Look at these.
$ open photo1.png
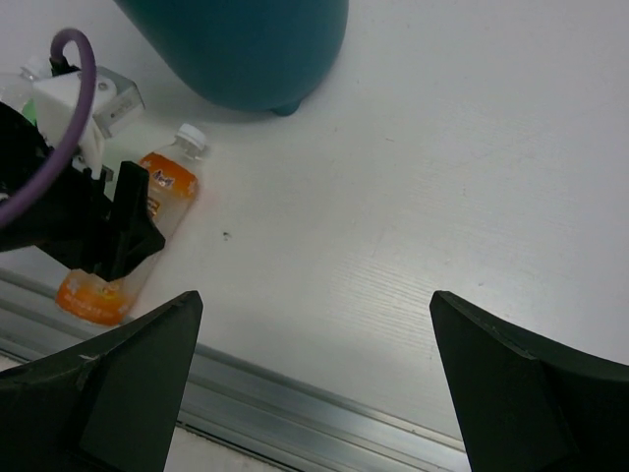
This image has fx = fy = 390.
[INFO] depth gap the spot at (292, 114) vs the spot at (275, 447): 74 mm
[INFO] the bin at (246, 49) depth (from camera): 324 mm
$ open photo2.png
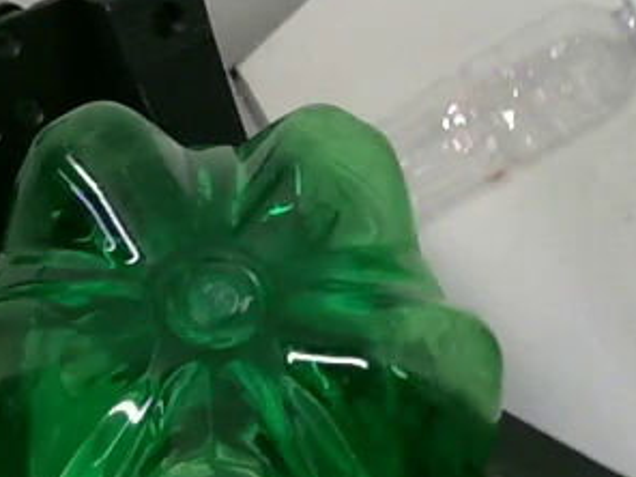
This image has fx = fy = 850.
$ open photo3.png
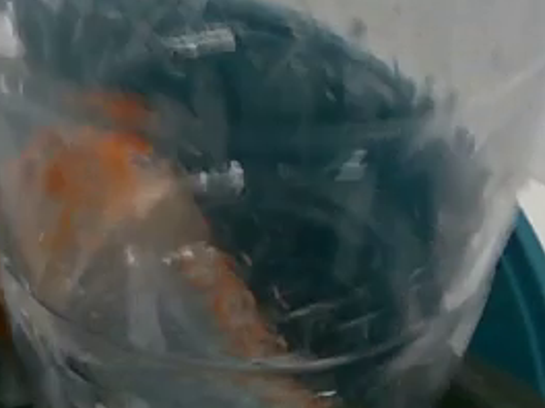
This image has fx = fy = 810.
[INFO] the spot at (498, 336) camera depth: 234 mm
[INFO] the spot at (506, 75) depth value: 522 mm
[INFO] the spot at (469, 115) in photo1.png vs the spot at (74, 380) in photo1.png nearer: the spot at (74, 380) in photo1.png
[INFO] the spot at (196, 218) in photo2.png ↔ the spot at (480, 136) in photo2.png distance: 462 mm
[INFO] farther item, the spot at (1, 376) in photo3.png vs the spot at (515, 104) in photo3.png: the spot at (515, 104) in photo3.png
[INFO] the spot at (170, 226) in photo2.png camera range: 93 mm
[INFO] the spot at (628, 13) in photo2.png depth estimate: 513 mm
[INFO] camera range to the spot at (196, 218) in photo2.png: 94 mm
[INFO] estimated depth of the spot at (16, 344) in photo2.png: 86 mm
